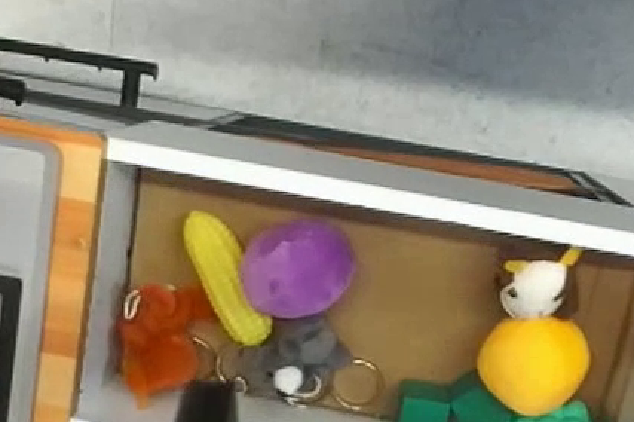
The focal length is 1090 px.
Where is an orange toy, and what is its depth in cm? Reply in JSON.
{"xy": [161, 314], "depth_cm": 65.8}
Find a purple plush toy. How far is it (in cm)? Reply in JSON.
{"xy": [299, 254], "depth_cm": 62.9}
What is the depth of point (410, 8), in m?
1.087
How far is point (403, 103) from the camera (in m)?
1.105
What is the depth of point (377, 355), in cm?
69.4
